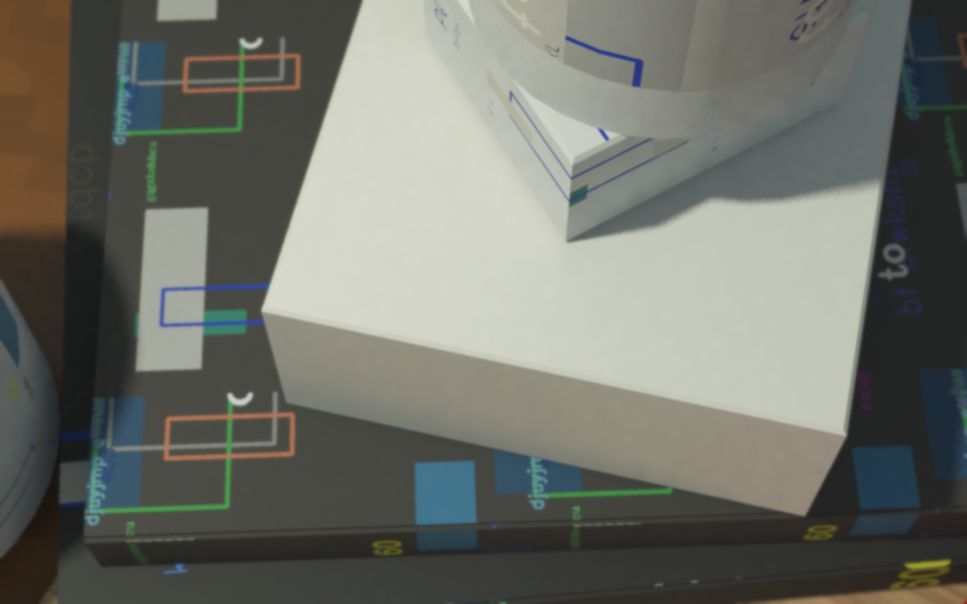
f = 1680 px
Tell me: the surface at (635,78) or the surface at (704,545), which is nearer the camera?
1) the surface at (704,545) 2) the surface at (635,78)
2
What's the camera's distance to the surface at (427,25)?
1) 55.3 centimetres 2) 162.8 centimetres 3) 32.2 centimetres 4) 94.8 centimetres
3
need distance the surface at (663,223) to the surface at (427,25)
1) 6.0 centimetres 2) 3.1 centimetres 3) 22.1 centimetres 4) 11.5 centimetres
1
